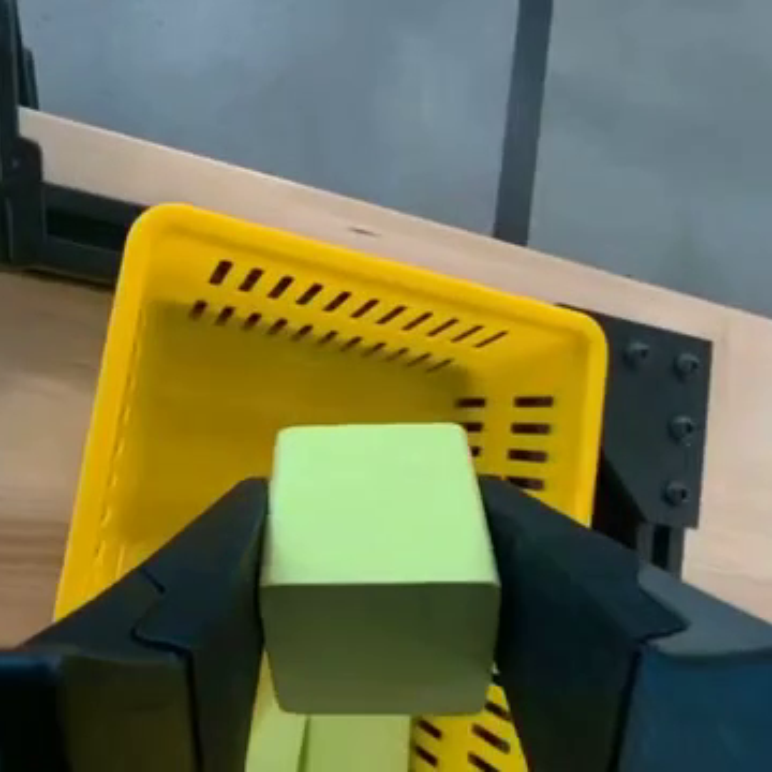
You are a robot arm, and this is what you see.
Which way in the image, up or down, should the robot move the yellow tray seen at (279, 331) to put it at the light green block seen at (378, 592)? down
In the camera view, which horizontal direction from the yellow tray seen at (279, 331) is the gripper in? right
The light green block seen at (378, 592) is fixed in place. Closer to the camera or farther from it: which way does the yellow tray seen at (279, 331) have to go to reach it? closer
